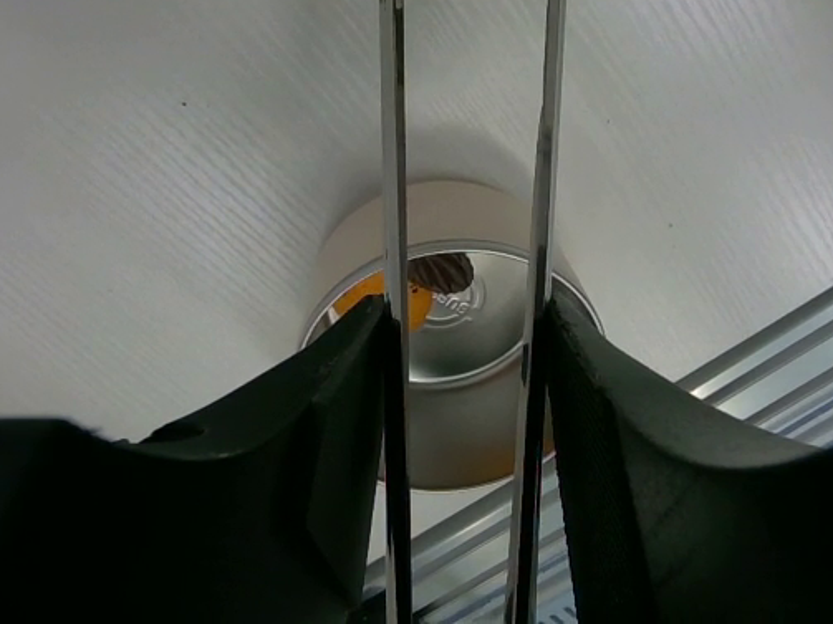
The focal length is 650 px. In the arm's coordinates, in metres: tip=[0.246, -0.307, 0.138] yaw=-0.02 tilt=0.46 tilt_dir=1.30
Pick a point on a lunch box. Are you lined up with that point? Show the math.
Lunch box: at (454, 426)
Spot straight below the gripper: (429, 146)
Offset right in the image ~ 0.006 m
Offset up in the image ~ -0.123 m
Image right, in the arm's axes = (cos(yaw), sin(yaw)) = (cos(-0.02), sin(-0.02)) = (1.000, -0.020)
Image up, in the arm's axes = (-sin(yaw), cos(yaw)) = (0.020, 1.000)
Move = offset right * image right + offset up * image up = 0.006 * (1.000, -0.020) + (-0.123) * (0.020, 1.000) = (0.004, -0.123) m
Target = tip + move = (0.246, -0.307) + (0.004, -0.123) = (0.250, -0.430) m
Length of the move = sqrt(0.004**2 + (-0.123)**2) = 0.123 m
Lined up (within 0.02 m)? 0.123 >= 0.02, so no
